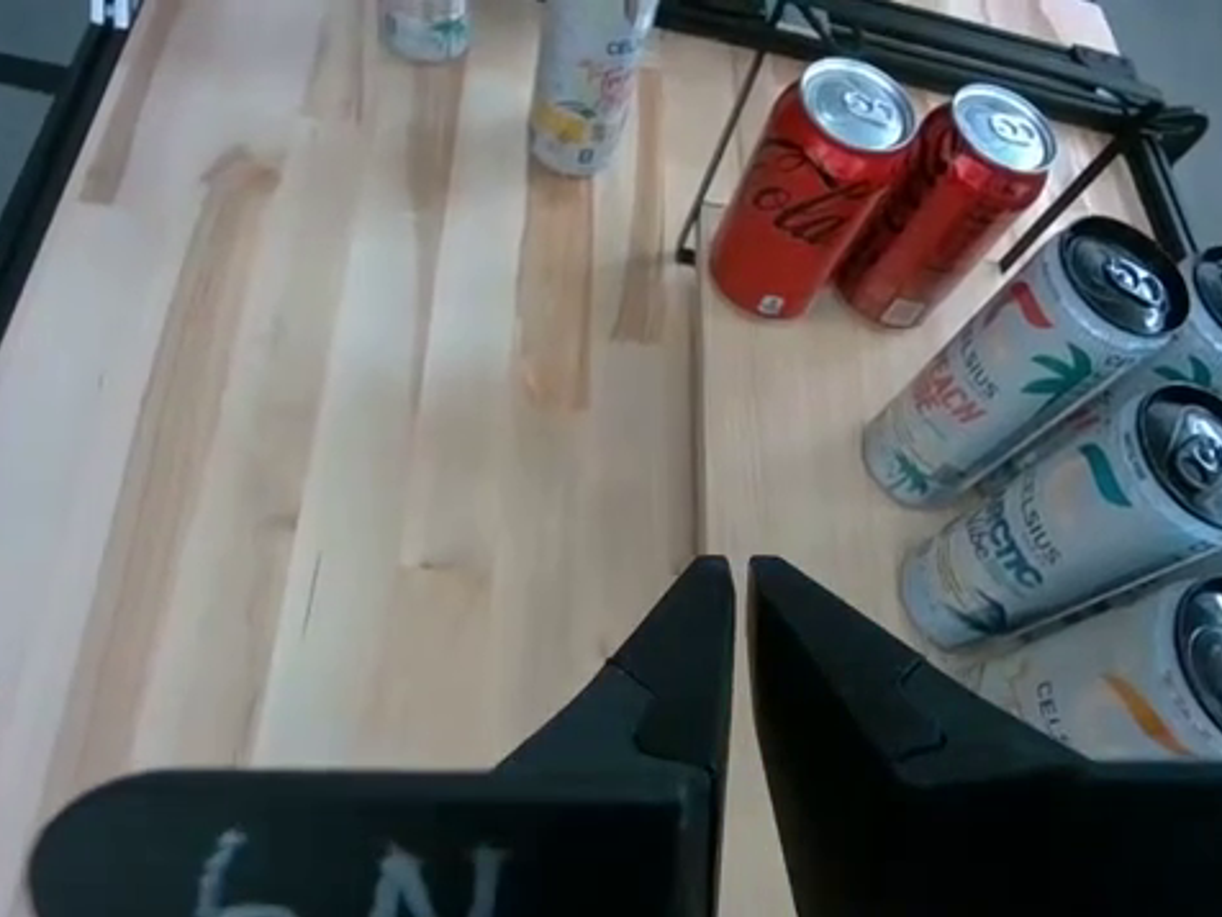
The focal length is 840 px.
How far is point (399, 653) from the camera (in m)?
0.368
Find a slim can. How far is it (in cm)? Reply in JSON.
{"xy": [1087, 309], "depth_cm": 29.3}
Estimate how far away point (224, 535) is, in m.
0.369
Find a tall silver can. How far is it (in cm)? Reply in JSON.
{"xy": [1151, 491], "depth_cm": 26.5}
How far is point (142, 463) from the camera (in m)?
0.374
